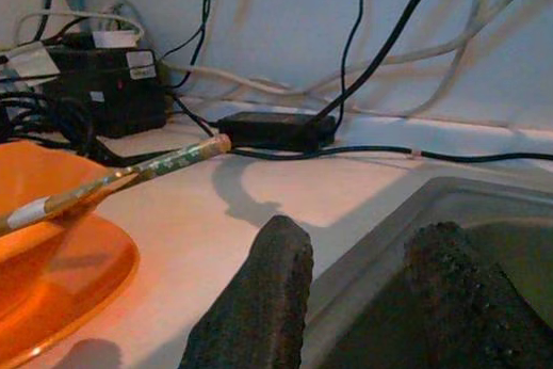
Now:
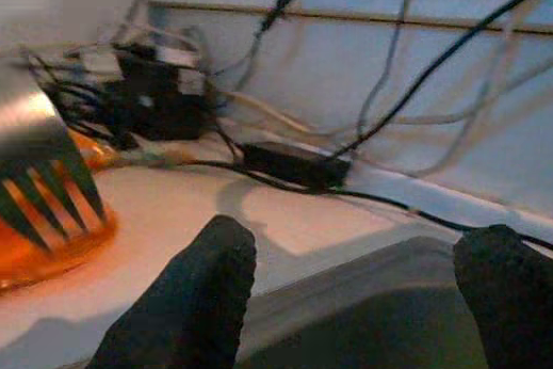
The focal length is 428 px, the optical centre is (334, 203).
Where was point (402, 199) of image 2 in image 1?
[402, 144]
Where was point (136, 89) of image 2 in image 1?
[82, 85]
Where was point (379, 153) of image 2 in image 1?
[365, 99]
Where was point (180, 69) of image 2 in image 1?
[126, 54]
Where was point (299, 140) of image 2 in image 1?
[274, 103]
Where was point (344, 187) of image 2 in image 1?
[338, 143]
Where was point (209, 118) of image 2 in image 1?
[171, 101]
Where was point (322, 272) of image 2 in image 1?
[359, 239]
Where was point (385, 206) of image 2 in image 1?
[385, 154]
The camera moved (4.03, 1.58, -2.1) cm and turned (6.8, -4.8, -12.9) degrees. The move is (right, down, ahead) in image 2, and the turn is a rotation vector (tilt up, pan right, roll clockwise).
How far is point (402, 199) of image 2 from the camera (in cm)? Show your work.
Match in image 1: (402, 144)
Lens distortion: small
Corrected for the turn = (402, 144) rotated by (-6.8, 4.8, 12.9) degrees = (444, 215)
Parallax in x = 444 - 402 = 42 px
Pixels from centre = 444 - 334 = 110 px
Depth = (focal length · move right - pixels from centre · move ahead) / parallax = (428 · 4.03 - 110 · (-2.1)) / 42 = (1724.84 - (-231)) / 42 = 1955.84 / 42 = 46.6 cm
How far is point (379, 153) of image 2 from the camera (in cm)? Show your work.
Match in image 1: (365, 99)
Lens distortion: small
Corrected for the turn = (365, 99) rotated by (-6.8, 4.8, 12.9) degrees = (417, 164)
Parallax in x = 417 - 379 = 38 px
Pixels from centre = 417 - 334 = 83 px
Depth = (focal length · move right - pixels from centre · move ahead) / parallax = (428 · 4.03 - 83 · (-2.1)) / 38 = (1724.84 - (-174.3)) / 38 = 1899.14 / 38 = 50.0 cm
